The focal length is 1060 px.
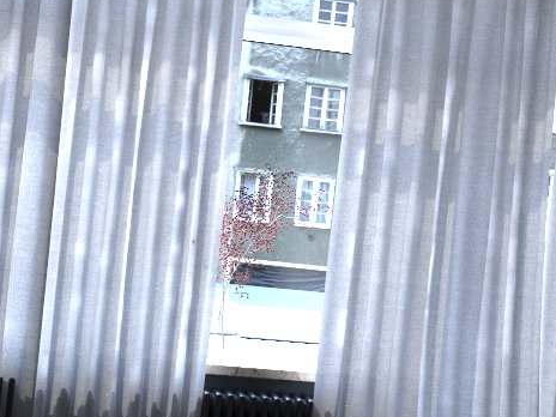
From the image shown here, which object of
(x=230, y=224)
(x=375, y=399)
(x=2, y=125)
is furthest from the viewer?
(x=230, y=224)

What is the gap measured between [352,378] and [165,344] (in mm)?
735

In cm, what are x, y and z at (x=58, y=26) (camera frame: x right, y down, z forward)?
(-81, -67, 388)

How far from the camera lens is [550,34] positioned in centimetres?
425

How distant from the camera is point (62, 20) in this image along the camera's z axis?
3.87 metres

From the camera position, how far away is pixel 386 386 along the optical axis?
4180 millimetres

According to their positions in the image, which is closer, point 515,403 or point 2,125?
point 2,125

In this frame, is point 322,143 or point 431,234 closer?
point 431,234

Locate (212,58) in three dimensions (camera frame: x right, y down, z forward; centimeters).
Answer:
(-25, -57, 403)

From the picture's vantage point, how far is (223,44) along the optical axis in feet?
13.0

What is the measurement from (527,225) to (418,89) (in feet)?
2.27

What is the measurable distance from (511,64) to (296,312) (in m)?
1.34

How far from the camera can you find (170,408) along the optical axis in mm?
3988

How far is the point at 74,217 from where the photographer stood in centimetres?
388

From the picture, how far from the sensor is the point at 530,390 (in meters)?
4.28

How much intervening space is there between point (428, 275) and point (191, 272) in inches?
36.5

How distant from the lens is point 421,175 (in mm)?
4199

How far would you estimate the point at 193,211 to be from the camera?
4.03m

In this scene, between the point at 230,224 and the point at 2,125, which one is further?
the point at 230,224

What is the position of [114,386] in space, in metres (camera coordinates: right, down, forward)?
(-0.62, 0.67, 3.99)

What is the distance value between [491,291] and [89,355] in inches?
62.5

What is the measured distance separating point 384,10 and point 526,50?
0.63m

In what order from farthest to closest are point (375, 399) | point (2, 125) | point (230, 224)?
1. point (230, 224)
2. point (375, 399)
3. point (2, 125)
